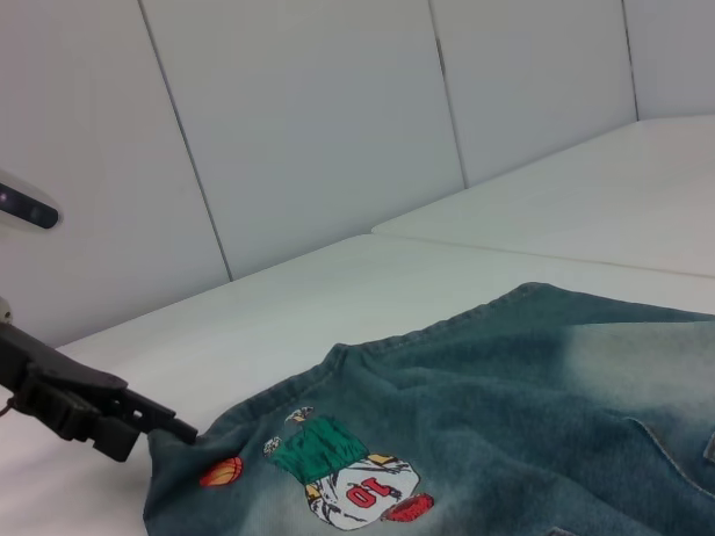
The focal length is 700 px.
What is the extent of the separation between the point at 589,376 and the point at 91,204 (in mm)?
613

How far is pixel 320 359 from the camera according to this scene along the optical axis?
1.901ft

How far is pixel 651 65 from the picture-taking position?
117.6cm

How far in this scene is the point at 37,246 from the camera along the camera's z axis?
80.2 centimetres

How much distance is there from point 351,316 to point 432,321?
0.312 feet

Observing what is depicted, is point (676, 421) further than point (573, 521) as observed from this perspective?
Yes

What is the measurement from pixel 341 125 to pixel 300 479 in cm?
64.6

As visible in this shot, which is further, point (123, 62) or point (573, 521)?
point (123, 62)

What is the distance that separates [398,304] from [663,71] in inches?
30.36

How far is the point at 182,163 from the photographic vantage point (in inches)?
34.02

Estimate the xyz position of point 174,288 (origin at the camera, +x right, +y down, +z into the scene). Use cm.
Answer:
(-22.8, 2.5, 88.1)

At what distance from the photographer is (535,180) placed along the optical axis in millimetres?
1005

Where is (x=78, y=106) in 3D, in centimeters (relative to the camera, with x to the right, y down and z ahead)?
(-31.2, -18.1, 80.0)

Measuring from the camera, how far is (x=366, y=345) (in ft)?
1.794

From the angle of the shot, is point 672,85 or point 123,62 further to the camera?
point 672,85

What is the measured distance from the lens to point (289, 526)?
0.356 metres

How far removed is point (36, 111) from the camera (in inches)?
30.73

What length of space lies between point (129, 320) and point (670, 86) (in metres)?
0.921

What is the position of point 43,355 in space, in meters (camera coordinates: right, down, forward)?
(-0.200, 0.056, 0.454)

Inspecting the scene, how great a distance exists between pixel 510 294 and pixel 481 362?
4.95 inches

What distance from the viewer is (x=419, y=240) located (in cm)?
86.0

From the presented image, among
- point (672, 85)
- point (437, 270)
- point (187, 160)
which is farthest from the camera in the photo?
point (672, 85)

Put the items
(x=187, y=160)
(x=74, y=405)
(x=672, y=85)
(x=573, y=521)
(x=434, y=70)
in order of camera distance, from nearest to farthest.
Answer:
(x=573, y=521) < (x=74, y=405) < (x=187, y=160) < (x=434, y=70) < (x=672, y=85)
